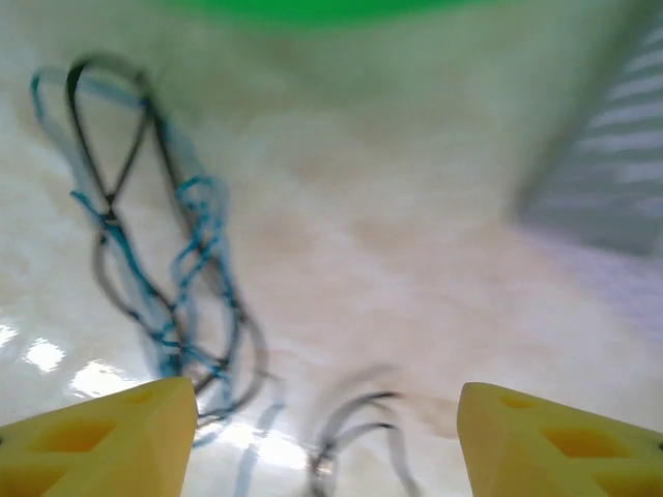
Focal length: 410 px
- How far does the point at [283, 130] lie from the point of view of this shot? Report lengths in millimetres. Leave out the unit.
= 162
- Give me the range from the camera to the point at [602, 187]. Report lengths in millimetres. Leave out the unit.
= 204
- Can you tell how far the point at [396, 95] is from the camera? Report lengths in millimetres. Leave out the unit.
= 171
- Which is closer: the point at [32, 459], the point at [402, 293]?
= point at [32, 459]
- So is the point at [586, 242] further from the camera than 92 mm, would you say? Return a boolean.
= True
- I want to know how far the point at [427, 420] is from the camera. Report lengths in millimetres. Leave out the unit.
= 208
